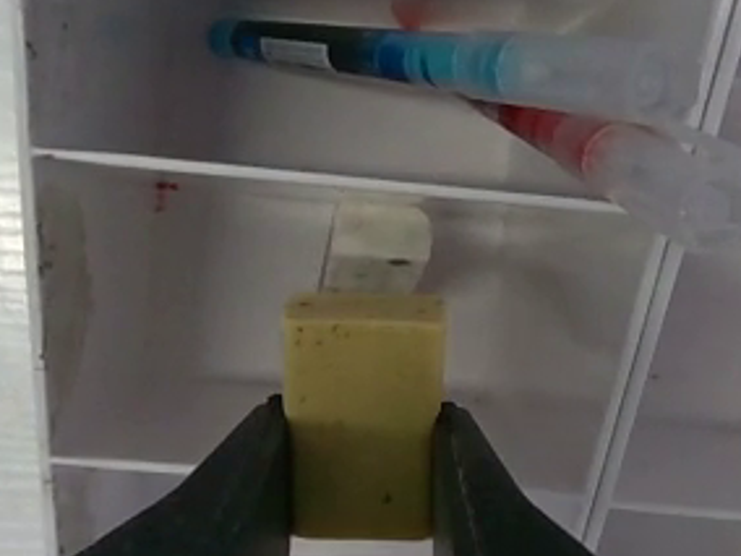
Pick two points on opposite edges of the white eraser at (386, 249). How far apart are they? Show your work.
Actual size ≈ 2.1 cm
Edges: (329, 244), (430, 254)
Size in the image = √((430 − 329)² + (254 − 244)²) = 101 px
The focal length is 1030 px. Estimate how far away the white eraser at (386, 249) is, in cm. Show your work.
Depth = focal length × actual size ÷ size in the image = 1030 × 2.1 ÷ 101 = 21.4 cm
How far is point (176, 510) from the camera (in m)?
0.101
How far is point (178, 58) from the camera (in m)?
0.240
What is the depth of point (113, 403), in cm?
21.0
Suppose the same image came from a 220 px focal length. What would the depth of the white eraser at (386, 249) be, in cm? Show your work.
Depth = focal length × actual size ÷ size in the image = 220 × 2.1 ÷ 101 = 4.6 cm
